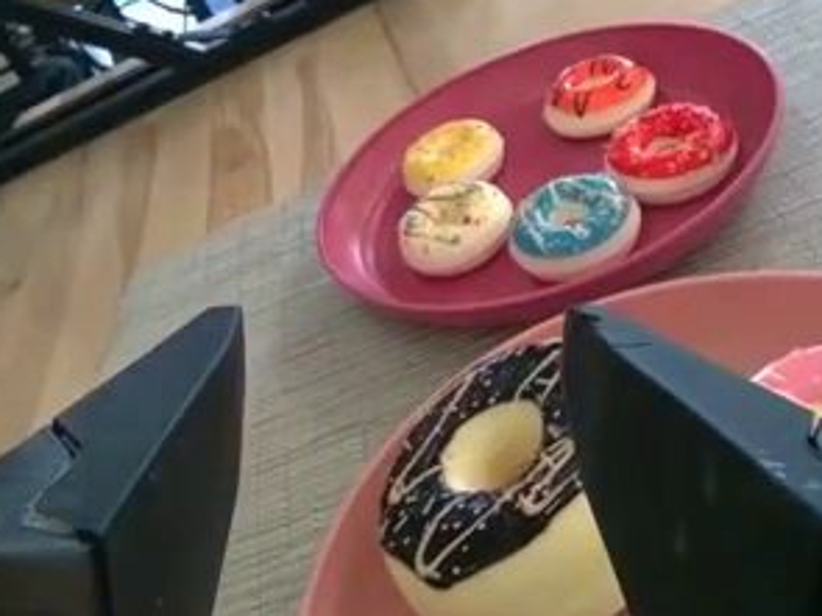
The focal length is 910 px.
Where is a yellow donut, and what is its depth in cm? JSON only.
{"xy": [461, 149], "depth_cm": 41.3}
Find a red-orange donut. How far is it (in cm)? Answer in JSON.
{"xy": [670, 151], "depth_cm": 33.8}
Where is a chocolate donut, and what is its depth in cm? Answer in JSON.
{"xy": [497, 564], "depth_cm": 19.3}
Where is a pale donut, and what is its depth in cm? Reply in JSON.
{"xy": [455, 224], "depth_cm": 36.4}
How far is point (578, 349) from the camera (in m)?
0.101
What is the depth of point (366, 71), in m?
0.605
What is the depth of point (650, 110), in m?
0.368
